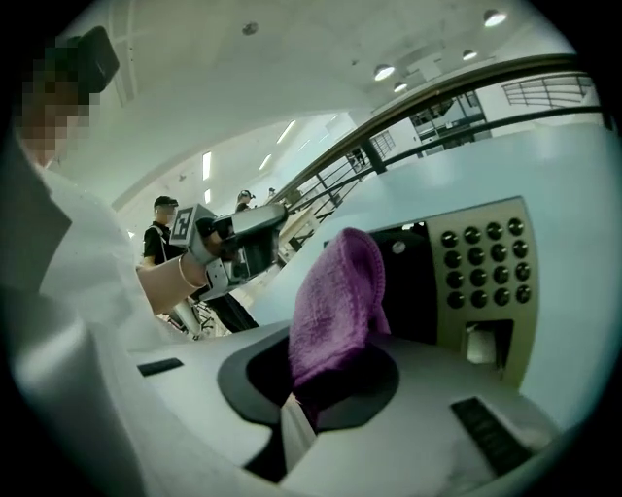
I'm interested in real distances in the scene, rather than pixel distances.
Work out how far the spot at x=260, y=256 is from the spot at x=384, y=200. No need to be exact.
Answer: 40 cm.
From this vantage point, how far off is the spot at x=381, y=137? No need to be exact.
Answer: 480 cm.
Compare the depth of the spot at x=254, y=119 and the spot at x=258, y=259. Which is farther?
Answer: The spot at x=254, y=119.
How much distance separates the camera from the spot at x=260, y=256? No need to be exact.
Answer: 24 cm.
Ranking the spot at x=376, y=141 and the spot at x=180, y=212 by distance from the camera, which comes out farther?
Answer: The spot at x=376, y=141.
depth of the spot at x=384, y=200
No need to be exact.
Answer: 42 cm.
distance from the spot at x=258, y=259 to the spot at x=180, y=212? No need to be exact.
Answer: 16 cm.
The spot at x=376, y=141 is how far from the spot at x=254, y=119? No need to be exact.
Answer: 464 cm.
